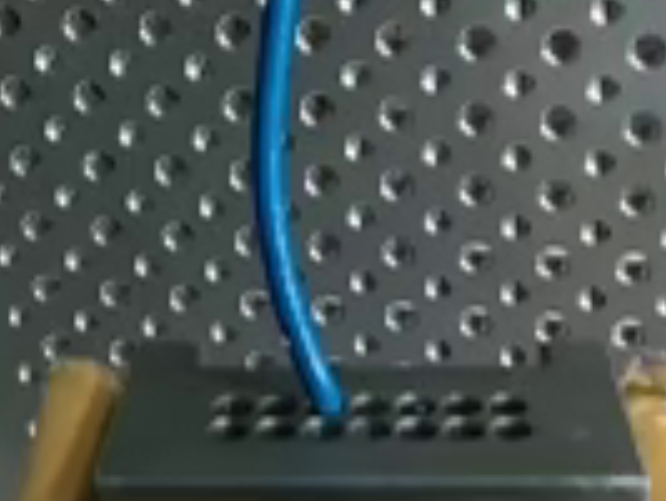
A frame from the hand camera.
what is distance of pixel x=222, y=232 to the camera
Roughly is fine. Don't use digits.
forty centimetres

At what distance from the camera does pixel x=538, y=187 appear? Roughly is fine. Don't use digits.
thirty-seven centimetres

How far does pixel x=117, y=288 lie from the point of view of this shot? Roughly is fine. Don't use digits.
forty-two centimetres

